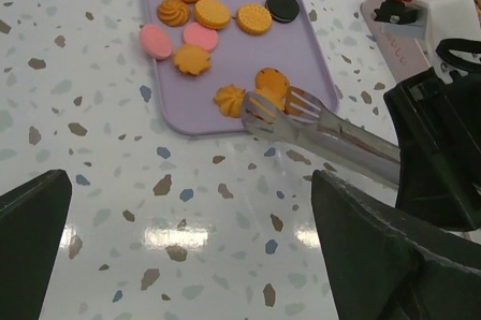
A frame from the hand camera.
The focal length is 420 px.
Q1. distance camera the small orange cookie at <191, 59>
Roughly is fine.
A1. Roughly 49 centimeters.

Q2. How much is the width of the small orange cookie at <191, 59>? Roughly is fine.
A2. The small orange cookie at <191, 59>: about 4 centimeters.

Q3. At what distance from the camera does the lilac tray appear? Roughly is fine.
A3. 55 centimeters from the camera.

